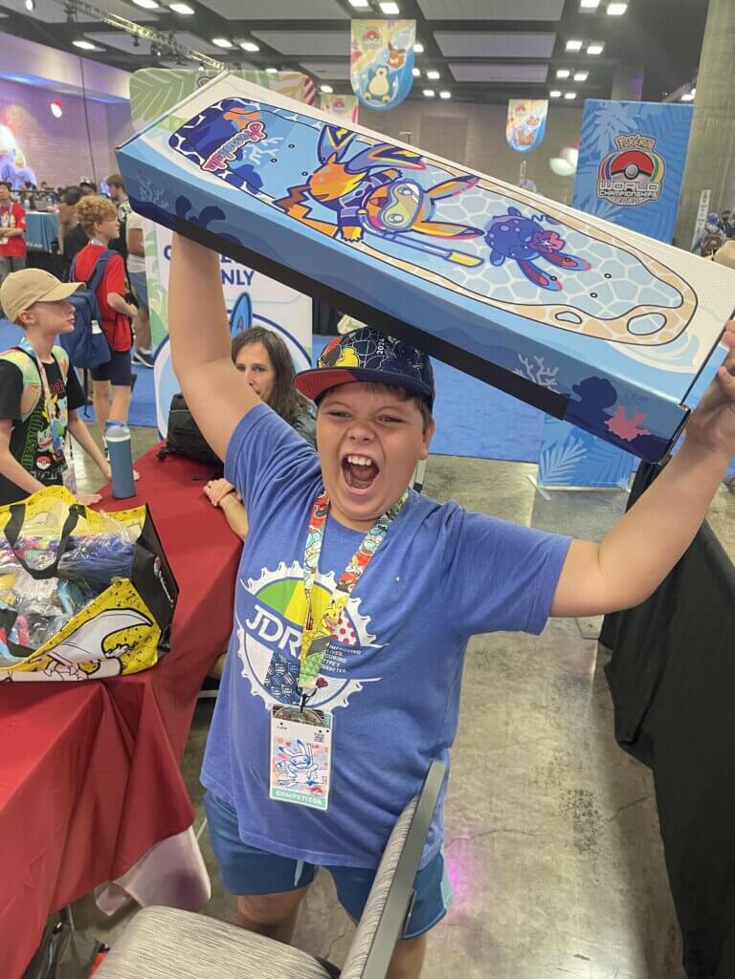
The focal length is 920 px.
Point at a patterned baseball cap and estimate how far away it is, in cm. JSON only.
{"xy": [368, 365], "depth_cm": 133.9}
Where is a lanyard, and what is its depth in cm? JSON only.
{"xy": [343, 587], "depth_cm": 139.4}
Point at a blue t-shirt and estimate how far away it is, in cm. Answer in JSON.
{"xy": [367, 651], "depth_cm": 138.2}
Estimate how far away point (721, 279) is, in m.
1.237
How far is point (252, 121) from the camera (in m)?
1.393
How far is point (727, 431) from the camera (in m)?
1.172
